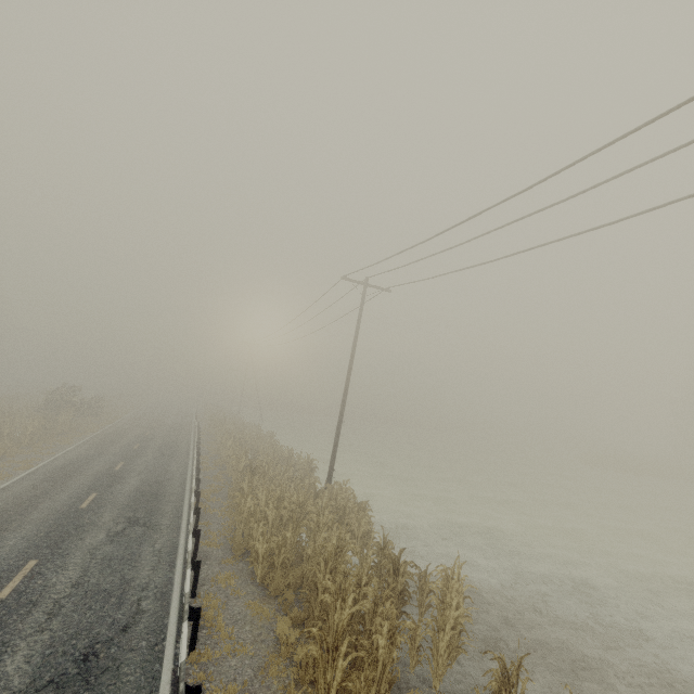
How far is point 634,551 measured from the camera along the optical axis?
17.8 metres

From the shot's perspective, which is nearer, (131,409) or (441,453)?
(441,453)

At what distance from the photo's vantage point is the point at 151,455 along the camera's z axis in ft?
73.6

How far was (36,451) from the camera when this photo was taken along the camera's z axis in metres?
21.3

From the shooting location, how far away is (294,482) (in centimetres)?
1673

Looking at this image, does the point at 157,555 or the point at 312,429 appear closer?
the point at 157,555

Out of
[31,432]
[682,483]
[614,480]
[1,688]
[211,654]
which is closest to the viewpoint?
[1,688]

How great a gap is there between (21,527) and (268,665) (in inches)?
383

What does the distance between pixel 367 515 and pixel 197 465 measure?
37.2 ft

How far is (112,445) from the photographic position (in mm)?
24266

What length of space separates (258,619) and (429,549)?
8476mm

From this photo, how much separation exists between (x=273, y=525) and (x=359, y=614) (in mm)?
4623

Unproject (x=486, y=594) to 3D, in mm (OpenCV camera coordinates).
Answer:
(4587, 8156, 11422)

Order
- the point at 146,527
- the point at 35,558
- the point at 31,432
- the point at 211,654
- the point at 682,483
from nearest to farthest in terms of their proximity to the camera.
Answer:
1. the point at 211,654
2. the point at 35,558
3. the point at 146,527
4. the point at 31,432
5. the point at 682,483

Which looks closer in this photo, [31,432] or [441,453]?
[31,432]

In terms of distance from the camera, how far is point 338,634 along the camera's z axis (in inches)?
228

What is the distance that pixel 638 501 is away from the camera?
29969 mm

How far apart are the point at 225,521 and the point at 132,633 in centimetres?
698
